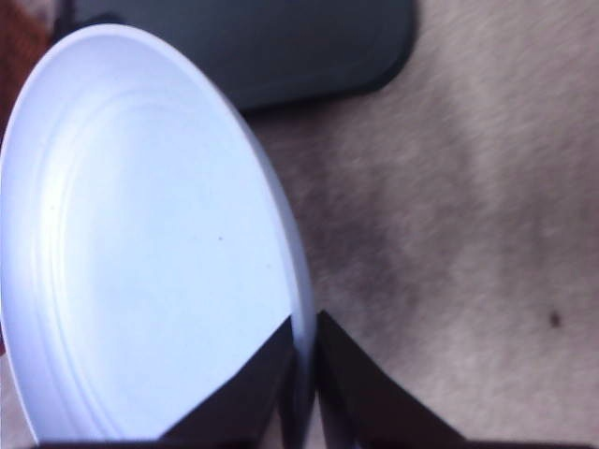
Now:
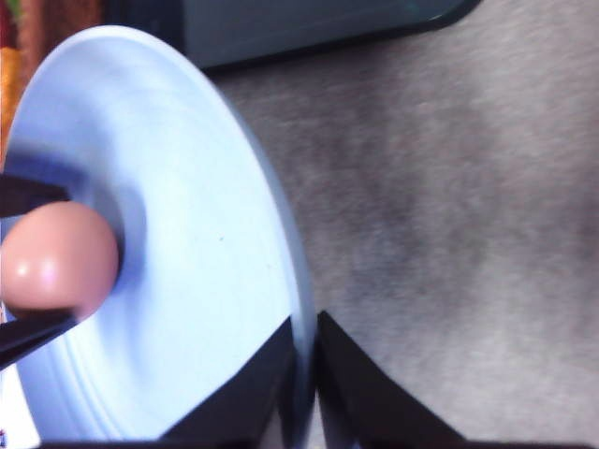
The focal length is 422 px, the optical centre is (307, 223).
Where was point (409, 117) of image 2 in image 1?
[345, 172]
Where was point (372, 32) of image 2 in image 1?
[309, 96]
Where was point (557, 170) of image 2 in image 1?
[474, 219]
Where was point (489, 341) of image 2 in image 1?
[428, 379]
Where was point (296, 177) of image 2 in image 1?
hidden
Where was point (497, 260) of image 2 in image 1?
[430, 302]
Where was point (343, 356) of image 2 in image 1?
on the gripper
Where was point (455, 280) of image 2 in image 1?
[394, 322]
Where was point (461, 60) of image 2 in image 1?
[387, 122]
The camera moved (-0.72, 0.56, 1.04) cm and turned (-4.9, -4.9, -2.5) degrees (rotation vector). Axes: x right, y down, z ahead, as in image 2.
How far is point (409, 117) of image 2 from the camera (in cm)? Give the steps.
In image 1: (345, 172)
Lens distortion: small
Corrected for the turn = (345, 172) rotated by (4.9, 4.9, 2.5) degrees = (386, 137)
Disparity in x = 386 - 409 = -23 px
Pixels from centre = 386 - 307 = 79 px
Depth = (focal length * move right - pixels from centre * move ahead) / disparity = (422 * (-0.72) - 79 * 1.04) / (-23) = (-303.84 - 82.16) / (-23) = -386 / (-23) = 16.8 cm
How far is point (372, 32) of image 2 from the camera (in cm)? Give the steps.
In image 1: (309, 96)
Lens distortion: small
Corrected for the turn = (309, 96) rotated by (4.9, 4.9, 2.5) degrees = (352, 56)
Disparity in y = 56 - 32 = 24 px
Pixels from centre = 56 - 223 = -167 px
Depth = (focal length * move down - pixels from centre * move ahead) / disparity = (422 * 0.56 - (-167) * 1.04) / 24 = (236.32 - (-173.68)) / 24 = 410 / 24 = 17.1 cm
